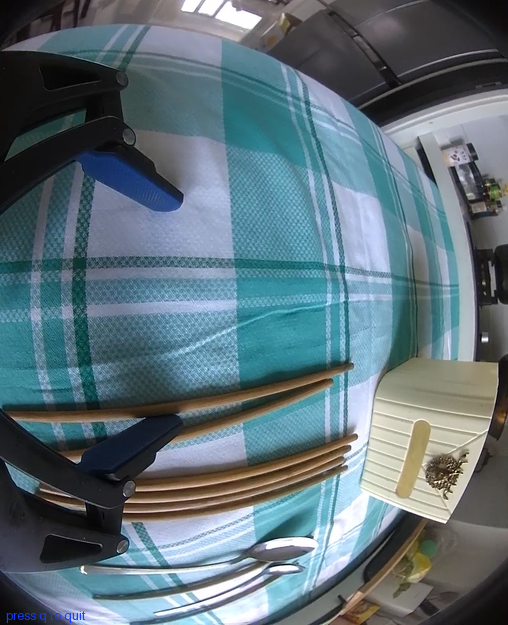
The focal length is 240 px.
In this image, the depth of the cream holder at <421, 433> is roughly 16 cm.
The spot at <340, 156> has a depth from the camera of 19 cm.
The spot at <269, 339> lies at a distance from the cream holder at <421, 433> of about 17 cm.
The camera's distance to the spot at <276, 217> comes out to 15 cm.
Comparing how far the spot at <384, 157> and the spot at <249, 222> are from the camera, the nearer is the spot at <249, 222>.
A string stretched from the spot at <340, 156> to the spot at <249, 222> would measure 15 cm.
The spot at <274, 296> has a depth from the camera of 14 cm.
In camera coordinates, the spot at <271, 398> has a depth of 14 cm.
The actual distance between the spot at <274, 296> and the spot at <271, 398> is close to 6 cm.
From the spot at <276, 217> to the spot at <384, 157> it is 26 cm.
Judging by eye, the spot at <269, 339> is 14 cm from the camera.
